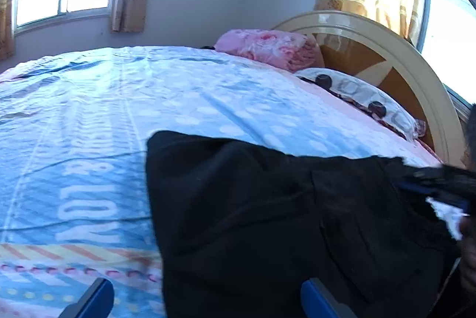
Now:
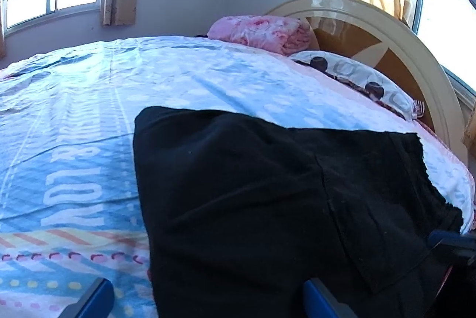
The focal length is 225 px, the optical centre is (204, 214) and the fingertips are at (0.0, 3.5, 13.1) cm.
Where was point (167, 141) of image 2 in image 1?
[178, 166]
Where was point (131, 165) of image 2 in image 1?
[144, 185]
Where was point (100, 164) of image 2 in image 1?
[114, 182]
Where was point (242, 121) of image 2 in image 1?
[246, 149]
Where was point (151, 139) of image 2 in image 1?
[163, 163]
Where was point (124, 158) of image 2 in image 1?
[138, 176]
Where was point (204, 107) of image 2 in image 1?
[213, 130]
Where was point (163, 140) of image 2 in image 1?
[174, 166]
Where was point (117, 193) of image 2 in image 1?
[131, 212]
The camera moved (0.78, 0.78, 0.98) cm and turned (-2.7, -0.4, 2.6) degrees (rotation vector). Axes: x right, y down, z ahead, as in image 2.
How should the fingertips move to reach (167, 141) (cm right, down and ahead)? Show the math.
Same point in image 1: (178, 166)
Lens distortion: too large to triangulate
Estimated depth ≈ 13.8 cm
Right of the camera ≈ -2.4 cm
Down from the camera ≈ -4.7 cm
From the fingertips = (right, down, depth) - fingertips = (-2.4, -4.7, 13.8) - (0.0, 3.5, 13.1) = (-2.4, -8.2, 0.7) cm
Between the fingers? no
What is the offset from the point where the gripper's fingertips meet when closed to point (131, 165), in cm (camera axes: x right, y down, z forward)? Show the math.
Same point in image 1: (144, 185)
Lens distortion: too large to triangulate
Estimated depth ≈ 16.2 cm
Right of the camera ≈ -5.6 cm
Down from the camera ≈ -3.8 cm
From the fingertips = (right, down, depth) - fingertips = (-5.6, -3.8, 16.2) - (0.0, 3.5, 13.1) = (-5.6, -7.3, 3.1) cm
Between the fingers? no
